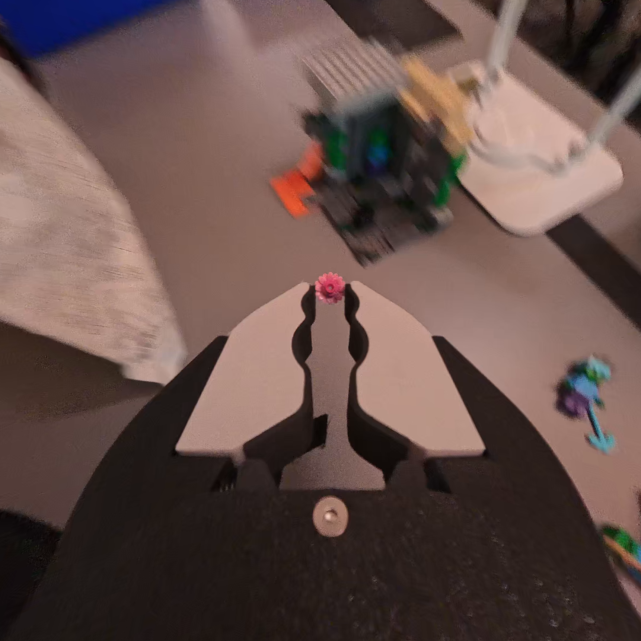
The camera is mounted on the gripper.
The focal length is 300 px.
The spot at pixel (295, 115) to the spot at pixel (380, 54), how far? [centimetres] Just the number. 14.3
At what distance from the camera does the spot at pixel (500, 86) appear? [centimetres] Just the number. 34.6
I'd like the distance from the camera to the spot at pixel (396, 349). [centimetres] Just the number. 9.0
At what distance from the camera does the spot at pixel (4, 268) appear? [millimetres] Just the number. 128
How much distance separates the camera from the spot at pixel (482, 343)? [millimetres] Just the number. 246
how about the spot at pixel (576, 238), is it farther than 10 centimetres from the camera Yes.
